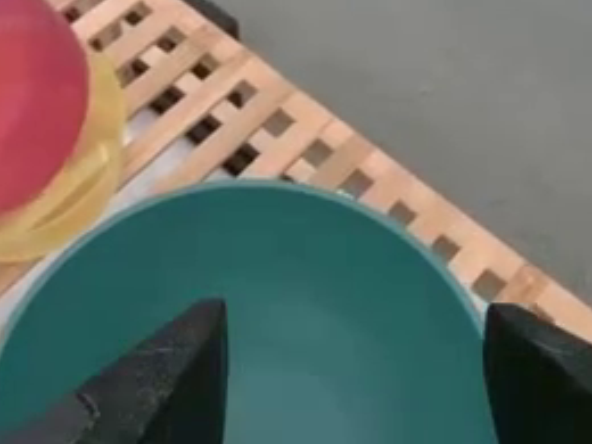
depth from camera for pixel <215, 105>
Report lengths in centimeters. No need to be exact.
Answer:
40
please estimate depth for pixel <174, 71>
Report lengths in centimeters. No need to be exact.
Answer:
40
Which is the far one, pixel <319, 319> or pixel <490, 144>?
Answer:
pixel <490, 144>
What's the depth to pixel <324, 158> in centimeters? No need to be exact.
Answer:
39
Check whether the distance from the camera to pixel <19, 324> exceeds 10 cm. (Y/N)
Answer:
Y
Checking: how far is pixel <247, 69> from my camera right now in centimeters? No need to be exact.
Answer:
41
